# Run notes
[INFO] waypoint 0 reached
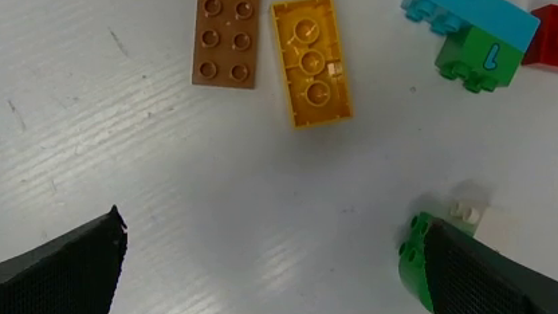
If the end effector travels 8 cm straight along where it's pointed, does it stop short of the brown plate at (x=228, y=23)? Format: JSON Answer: {"answer": true}
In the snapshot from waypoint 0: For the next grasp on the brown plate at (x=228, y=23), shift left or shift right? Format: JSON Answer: {"answer": "left"}
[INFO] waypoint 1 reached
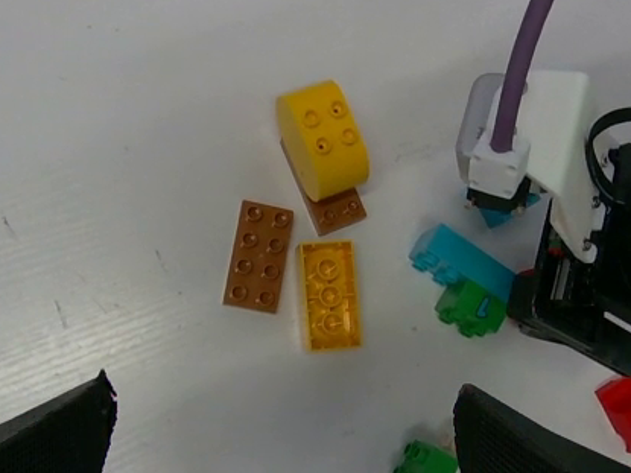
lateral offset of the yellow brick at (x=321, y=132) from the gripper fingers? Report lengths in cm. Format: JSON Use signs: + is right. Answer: {"right_cm": 1.3}
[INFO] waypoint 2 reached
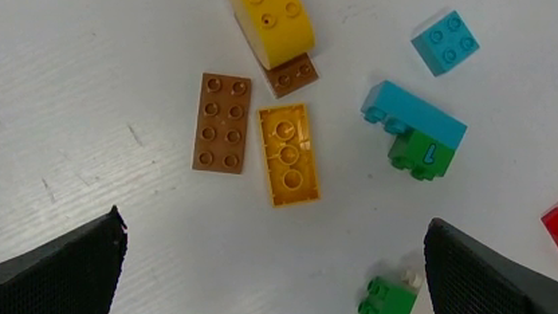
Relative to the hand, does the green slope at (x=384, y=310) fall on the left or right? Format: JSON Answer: {"answer": "right"}
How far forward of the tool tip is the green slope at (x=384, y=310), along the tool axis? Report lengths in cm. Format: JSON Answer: {"answer_cm": 5.9}
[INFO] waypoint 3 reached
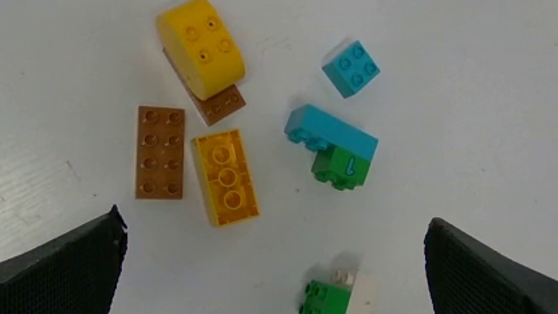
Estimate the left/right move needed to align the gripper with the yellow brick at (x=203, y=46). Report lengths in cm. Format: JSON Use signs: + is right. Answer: {"right_cm": -5.3}
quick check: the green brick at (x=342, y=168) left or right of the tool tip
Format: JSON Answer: {"answer": "right"}
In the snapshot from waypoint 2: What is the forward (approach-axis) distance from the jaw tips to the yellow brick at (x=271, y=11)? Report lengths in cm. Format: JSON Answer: {"answer_cm": 18.5}
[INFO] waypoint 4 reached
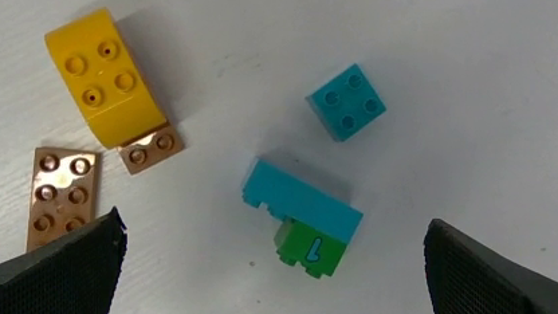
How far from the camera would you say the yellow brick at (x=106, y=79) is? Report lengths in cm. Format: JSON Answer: {"answer_cm": 24.1}
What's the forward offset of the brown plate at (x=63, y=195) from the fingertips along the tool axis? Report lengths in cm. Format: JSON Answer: {"answer_cm": 8.1}
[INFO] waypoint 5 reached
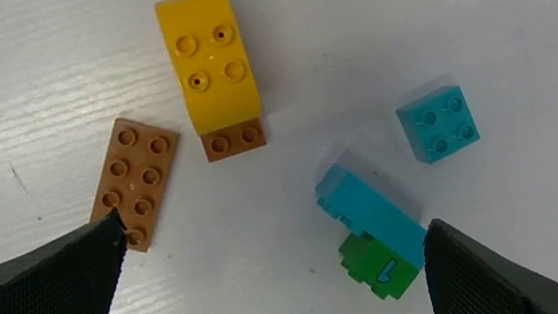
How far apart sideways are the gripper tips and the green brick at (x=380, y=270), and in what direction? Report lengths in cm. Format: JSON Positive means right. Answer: {"right_cm": 5.0}
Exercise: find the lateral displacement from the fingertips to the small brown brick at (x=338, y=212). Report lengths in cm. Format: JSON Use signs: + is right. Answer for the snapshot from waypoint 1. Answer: {"right_cm": 2.4}
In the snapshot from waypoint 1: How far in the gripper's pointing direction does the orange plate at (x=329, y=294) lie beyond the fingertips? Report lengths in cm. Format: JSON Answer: {"answer_cm": 15.9}
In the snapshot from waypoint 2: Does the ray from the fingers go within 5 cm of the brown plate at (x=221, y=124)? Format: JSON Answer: {"answer": false}
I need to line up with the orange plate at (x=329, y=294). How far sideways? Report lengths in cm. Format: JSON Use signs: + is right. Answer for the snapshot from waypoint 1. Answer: {"right_cm": 1.9}
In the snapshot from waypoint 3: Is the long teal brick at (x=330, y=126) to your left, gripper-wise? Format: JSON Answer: {"answer": false}
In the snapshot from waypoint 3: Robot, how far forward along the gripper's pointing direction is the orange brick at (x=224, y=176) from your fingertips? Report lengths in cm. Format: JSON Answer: {"answer_cm": 14.6}
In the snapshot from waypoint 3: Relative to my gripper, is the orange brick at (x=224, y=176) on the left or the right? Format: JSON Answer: {"answer": "left"}
